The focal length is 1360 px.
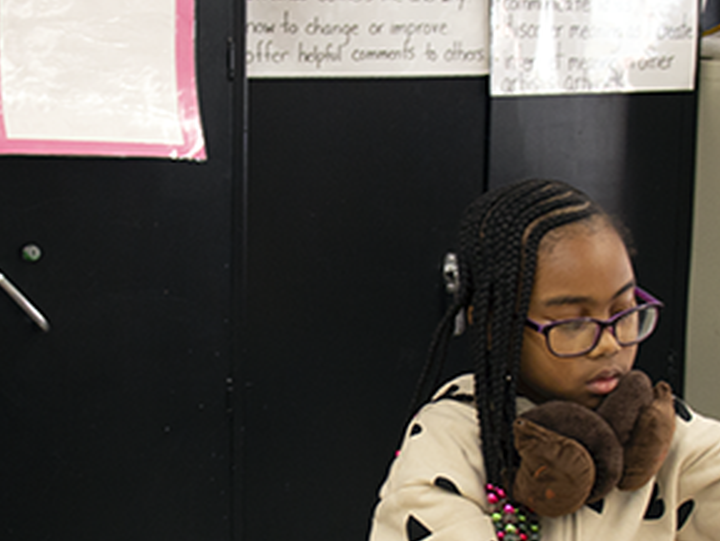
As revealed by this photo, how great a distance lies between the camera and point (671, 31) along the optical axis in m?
3.05

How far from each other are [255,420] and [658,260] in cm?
104

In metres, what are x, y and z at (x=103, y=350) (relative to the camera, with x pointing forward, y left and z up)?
(2.44, 0.46, -0.14)

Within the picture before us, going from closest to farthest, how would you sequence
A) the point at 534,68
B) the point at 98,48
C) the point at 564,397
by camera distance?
1. the point at 564,397
2. the point at 98,48
3. the point at 534,68

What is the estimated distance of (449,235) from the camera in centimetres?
281

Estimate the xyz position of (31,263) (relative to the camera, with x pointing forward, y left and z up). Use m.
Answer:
(2.36, 0.57, 0.01)

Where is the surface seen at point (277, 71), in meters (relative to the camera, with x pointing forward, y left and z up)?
(2.61, 0.16, 0.37)

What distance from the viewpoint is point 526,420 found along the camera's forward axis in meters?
1.43

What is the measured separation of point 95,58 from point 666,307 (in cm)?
141

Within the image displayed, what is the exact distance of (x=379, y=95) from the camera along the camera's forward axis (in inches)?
107

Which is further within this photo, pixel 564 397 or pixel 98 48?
pixel 98 48

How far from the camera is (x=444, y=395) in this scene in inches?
62.4

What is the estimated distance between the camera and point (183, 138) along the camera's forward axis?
97.2 inches

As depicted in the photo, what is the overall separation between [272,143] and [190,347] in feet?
1.39

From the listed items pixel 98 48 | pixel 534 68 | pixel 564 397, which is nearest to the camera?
pixel 564 397

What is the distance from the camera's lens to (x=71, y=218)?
2394 mm

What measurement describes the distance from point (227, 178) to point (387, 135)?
370 millimetres

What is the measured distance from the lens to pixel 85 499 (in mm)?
2441

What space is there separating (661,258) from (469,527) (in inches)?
71.2

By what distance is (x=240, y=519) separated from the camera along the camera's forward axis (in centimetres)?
261

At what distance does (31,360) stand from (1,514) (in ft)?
0.91

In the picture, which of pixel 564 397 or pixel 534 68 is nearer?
pixel 564 397
